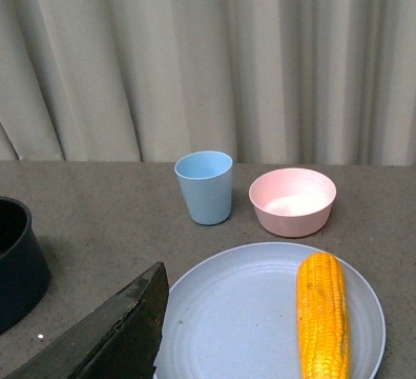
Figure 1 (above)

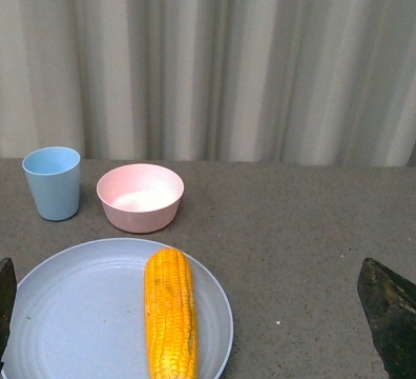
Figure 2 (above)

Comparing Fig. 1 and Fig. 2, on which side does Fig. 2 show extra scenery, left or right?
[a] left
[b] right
[b] right
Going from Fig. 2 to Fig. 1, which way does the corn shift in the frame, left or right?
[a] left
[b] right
[b] right
